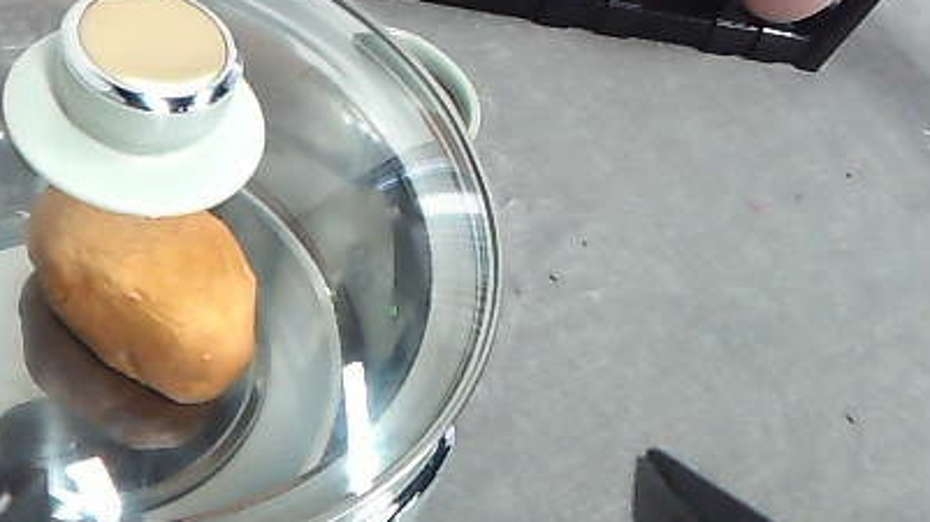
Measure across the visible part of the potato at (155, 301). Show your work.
Actual size ≈ 7.5 cm
Edge pixels: (39, 284), (253, 317)
Size in the image = √((253 - 39)² + (317 - 284)²) = 217 px
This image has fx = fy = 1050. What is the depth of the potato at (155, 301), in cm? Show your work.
Depth = focal length · actual size / size in the image = 1050 · 7.5 / 217 = 36.3 cm
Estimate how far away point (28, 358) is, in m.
0.38
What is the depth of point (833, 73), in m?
0.74
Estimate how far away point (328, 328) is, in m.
0.42
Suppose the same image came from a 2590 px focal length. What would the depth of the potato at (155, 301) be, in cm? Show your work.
Depth = focal length · actual size / size in the image = 2590 · 7.5 / 217 = 89.5 cm
